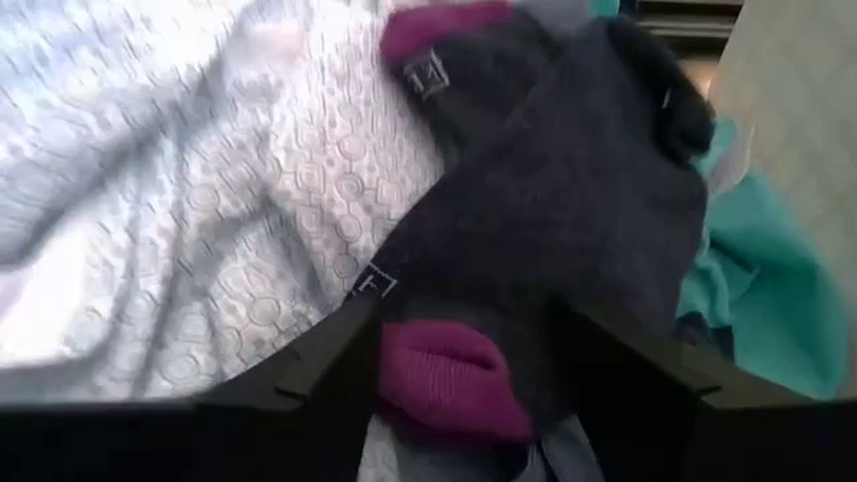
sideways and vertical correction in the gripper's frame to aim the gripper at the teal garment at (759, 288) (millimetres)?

It's 131 mm to the right and 27 mm down in the gripper's frame.

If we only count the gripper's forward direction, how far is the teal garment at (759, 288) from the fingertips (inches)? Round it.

Something like 3 in.

